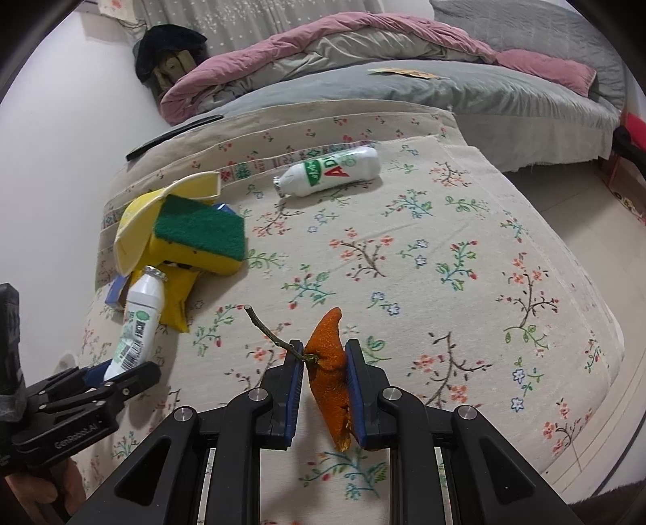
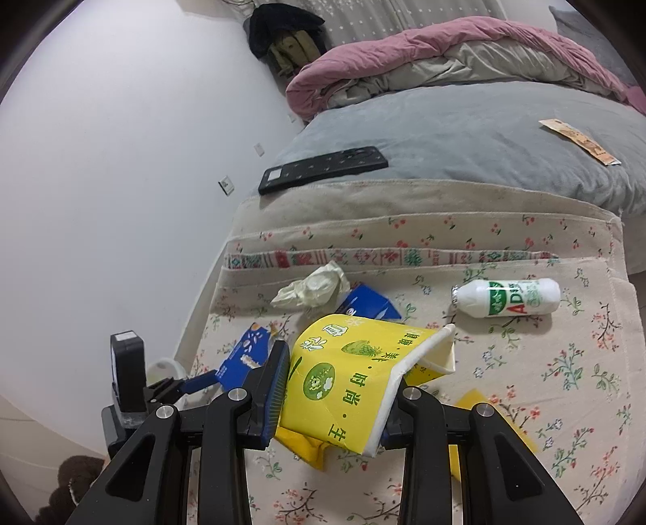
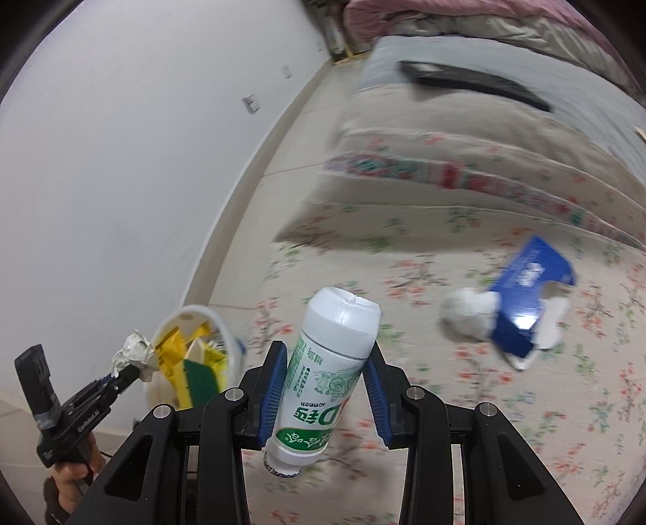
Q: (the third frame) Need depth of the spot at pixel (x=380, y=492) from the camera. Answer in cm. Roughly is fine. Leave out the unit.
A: 14
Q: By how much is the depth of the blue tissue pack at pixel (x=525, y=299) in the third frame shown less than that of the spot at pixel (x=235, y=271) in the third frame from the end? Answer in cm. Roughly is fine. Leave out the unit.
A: 7
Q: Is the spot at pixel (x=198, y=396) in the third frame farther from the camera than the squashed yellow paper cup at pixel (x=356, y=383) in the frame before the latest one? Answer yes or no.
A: yes
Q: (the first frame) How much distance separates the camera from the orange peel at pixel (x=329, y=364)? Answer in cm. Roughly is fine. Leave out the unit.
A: 10
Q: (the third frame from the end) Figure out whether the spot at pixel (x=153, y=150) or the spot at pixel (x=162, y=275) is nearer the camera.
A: spot at pixel (x=162, y=275)
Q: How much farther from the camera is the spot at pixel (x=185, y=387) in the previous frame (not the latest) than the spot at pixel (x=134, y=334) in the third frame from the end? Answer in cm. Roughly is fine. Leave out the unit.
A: 10
